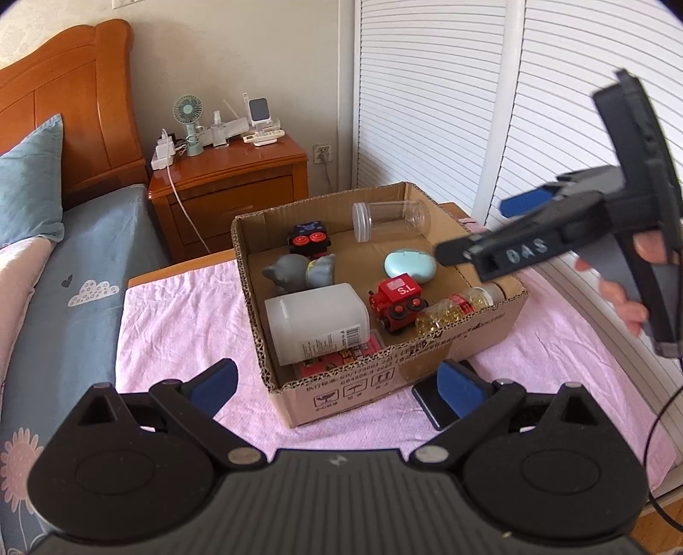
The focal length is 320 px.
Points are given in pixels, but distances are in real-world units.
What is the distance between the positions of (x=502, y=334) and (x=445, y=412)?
4.09 inches

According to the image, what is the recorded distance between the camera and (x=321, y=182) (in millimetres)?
1394

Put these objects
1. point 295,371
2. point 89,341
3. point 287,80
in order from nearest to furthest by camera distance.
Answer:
point 295,371
point 89,341
point 287,80

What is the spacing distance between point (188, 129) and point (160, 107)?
19.8 cm

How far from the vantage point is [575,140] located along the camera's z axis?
15.60 inches

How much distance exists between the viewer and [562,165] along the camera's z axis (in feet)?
1.457

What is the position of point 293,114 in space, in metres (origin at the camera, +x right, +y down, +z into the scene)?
(-0.176, -0.688, 1.133)

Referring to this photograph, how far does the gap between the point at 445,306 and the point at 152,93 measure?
1.159m

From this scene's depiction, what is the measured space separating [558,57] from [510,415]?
24.28 inches

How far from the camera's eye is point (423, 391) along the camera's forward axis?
27.1cm

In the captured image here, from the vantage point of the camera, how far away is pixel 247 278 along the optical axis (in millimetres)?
306

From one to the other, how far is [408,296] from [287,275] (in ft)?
0.401

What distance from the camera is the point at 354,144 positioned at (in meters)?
1.284

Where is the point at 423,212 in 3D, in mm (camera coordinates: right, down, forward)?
(117, -100, 412)

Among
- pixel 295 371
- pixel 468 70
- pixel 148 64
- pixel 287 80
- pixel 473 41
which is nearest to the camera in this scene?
pixel 295 371

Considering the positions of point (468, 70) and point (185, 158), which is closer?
point (468, 70)

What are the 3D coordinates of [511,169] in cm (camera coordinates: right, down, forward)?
(37.0, -24.9, 56.9)

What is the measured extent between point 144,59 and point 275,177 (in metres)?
0.689

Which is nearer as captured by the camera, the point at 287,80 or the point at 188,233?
the point at 188,233

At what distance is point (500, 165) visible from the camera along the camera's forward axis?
590 millimetres

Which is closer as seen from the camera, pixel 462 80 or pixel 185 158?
pixel 462 80

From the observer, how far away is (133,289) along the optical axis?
37.9cm

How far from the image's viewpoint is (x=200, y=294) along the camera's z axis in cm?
37.2
